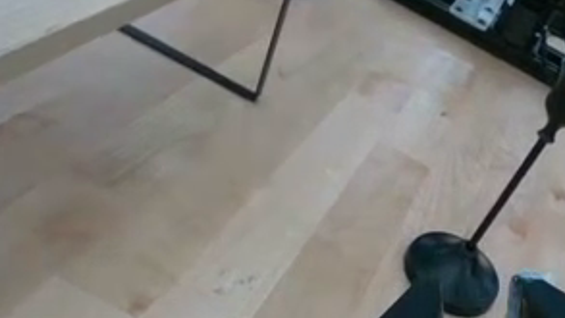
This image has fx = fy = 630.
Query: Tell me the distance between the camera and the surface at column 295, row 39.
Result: Maybe 23.6 inches.
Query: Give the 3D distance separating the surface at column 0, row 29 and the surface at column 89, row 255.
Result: Approximately 6.1 inches.
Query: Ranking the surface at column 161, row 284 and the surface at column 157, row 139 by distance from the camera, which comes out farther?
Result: The surface at column 157, row 139 is further away.
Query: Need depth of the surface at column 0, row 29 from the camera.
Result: It's roughly 9.0 inches from the lens.
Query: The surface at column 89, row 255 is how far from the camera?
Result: Somewhere near 13.8 inches.
